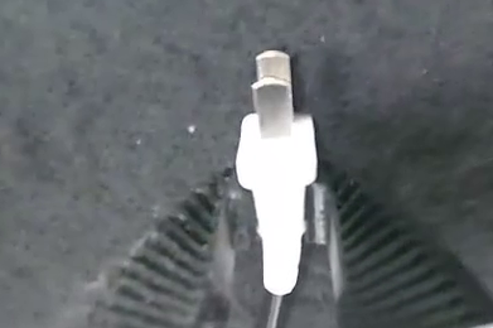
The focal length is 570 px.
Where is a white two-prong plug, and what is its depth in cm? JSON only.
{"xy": [276, 145], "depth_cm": 11.2}
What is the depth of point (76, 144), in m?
0.125
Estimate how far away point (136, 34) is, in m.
0.112
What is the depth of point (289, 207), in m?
0.117
